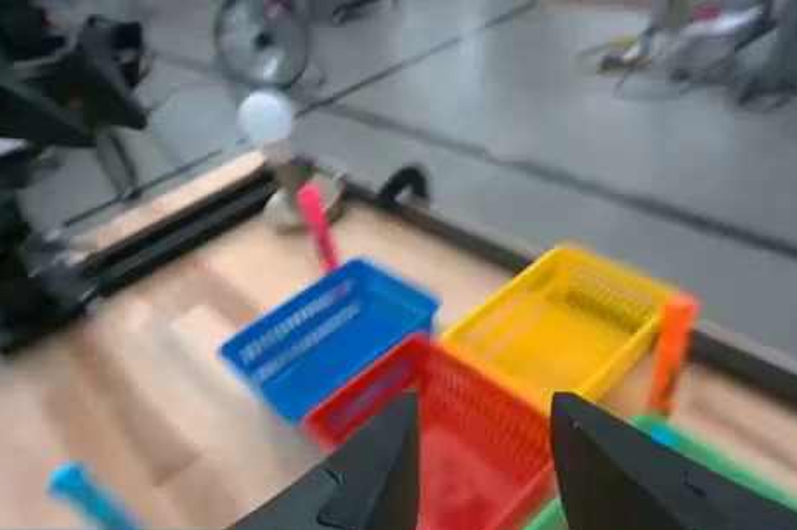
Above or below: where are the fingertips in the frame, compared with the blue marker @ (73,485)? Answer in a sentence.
The fingertips appear above the blue marker @ (73,485) in the frame.
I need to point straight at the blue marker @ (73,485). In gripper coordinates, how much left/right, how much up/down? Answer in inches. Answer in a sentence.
Aligning the claw with the blue marker @ (73,485) in the gripper's frame takes 8 inches left and 5 inches down.
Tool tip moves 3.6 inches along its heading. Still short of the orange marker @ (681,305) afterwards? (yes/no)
yes
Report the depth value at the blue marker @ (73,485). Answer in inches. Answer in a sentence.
The camera is 12 inches from the blue marker @ (73,485).
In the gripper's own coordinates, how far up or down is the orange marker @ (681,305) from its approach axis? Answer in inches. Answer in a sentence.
The up/down offset of the orange marker @ (681,305) from the tool axis, in the gripper's own frame, is 2 inches down.
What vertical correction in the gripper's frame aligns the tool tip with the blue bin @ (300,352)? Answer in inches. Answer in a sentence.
In the gripper's frame, the vertical correction needed to align with the blue bin @ (300,352) is 6 inches down.
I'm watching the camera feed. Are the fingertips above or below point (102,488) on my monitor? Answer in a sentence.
In the camera image, the fingertips are above point (102,488).
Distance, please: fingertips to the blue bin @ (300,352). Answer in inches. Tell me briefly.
16 inches in a straight line.
